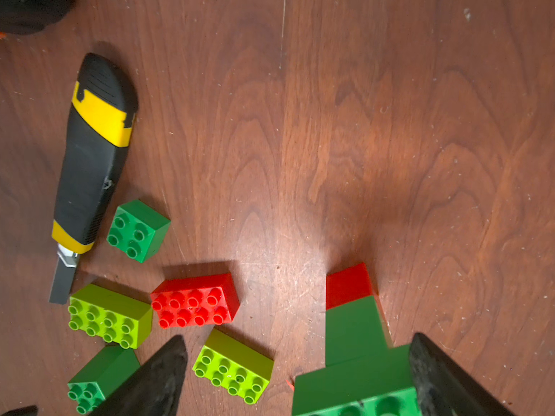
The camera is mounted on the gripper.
distance from the lime oblong brick at (238, 370) to the wide green oblong brick at (111, 316) is roughly 11.4 centimeters
In the real world, the longest dimension of the lime oblong brick at (238, 370) is about 6.3 centimeters.
The lime oblong brick at (238, 370) sits 20.6 centimeters from the camera.
